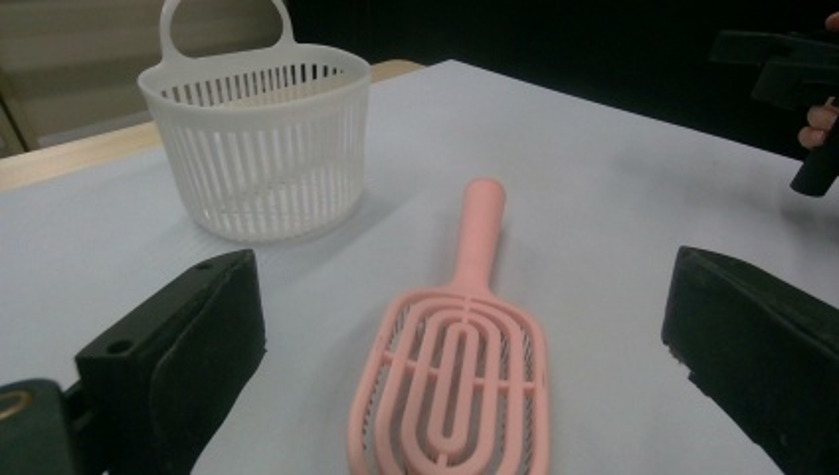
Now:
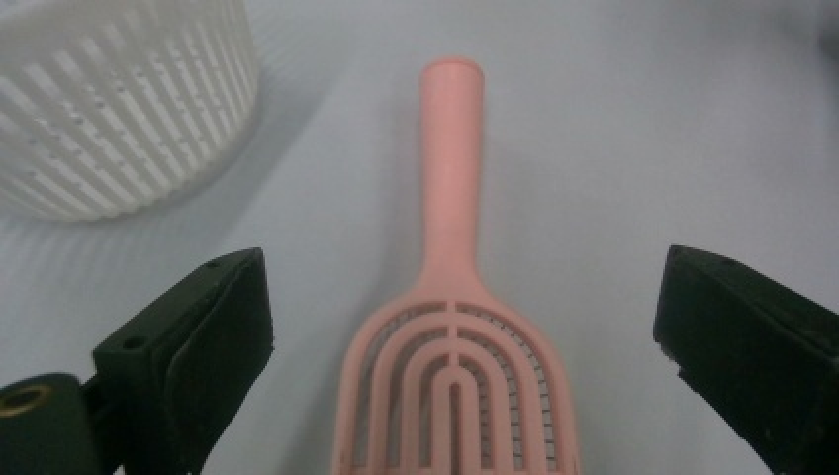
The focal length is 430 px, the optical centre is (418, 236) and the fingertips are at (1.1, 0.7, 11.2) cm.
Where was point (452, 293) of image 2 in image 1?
[470, 294]
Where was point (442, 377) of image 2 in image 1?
[454, 326]
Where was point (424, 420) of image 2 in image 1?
[438, 345]
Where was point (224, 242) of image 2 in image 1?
[313, 271]
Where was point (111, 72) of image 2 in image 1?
[282, 180]
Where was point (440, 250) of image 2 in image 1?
[464, 271]
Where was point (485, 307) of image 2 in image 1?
[493, 303]
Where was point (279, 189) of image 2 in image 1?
[358, 248]
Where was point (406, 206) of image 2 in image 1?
[446, 266]
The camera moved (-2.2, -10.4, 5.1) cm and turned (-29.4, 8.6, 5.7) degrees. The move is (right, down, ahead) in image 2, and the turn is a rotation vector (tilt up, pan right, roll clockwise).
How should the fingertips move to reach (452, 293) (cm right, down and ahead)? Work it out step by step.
Same point in image 1: (470, 294)
Lens distortion: small
With the camera's turn undone = (470, 294) rotated by (29.4, -8.6, -5.7) degrees = (399, 62)
Disparity in y = 62 - 293 = -231 px
Pixels from centre = 62 - 236 = -174 px
Depth = (focal length · move down - pixels from centre · move ahead) / disparity = (430 · (-10.4) - (-174) · 5.1) / (-231) = (-4472 - (-887.4)) / (-231) = -3584.6 / (-231) = 15.5 cm
Right of the camera = (x - centre x) · depth / focal length = (452 - 418) · 15.5 / 430 = 1.2 cm
Down from the camera = (y - centre y) · depth / focal length = (293 - 236) · 15.5 / 430 = 2.1 cm
From the fingertips = (right, down, depth) - fingertips = (1.2, 2.1, 15.5) - (1.1, 0.7, 11.2) = (0.1, 1.4, 4.3) cm
Is that point where the fingertips would close? no
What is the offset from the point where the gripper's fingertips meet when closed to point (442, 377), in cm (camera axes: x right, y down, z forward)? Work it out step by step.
Same point in image 1: (454, 326)
Lens distortion: small
With the camera's turn undone = (454, 326) rotated by (29.4, -8.6, -5.7) degrees = (386, 99)
Disparity in y = 99 - 377 = -278 px
Pixels from centre = 99 - 236 = -137 px
Depth = (focal length · move down - pixels from centre · move ahead) / disparity = (430 · (-10.4) - (-137) · 5.1) / (-278) = (-4472 - (-698.7)) / (-278) = -3773.3 / (-278) = 13.6 cm
Right of the camera = (x - centre x) · depth / focal length = (442 - 418) · 13.6 / 430 = 0.8 cm
Down from the camera = (y - centre y) · depth / focal length = (377 - 236) · 13.6 / 430 = 4.5 cm
From the fingertips = (right, down, depth) - fingertips = (0.8, 4.5, 13.6) - (1.1, 0.7, 11.2) = (-0.3, 3.8, 2.4) cm
Is that point where the fingertips would close? no
